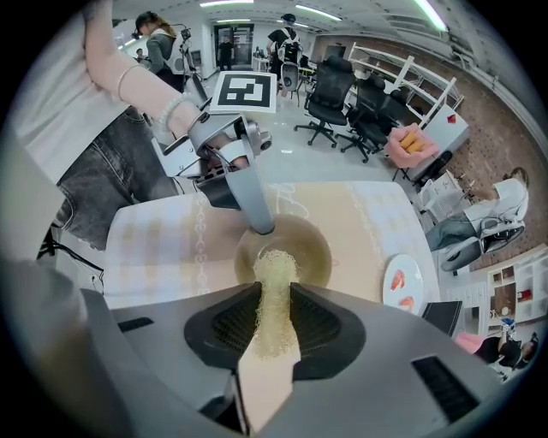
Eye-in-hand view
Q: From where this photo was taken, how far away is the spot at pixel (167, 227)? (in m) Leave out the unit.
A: 0.191
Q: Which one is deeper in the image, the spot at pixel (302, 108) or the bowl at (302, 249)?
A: spot at pixel (302, 108)
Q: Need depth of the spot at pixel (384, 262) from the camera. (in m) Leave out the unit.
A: 0.217
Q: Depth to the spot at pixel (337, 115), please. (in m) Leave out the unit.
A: 1.336
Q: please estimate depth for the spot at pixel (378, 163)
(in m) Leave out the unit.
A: 1.781
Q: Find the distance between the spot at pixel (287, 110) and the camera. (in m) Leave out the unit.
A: 2.071
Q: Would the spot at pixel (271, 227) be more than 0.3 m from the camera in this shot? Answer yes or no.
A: no
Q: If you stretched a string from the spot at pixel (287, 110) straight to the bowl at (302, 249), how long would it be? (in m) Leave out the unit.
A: 2.900
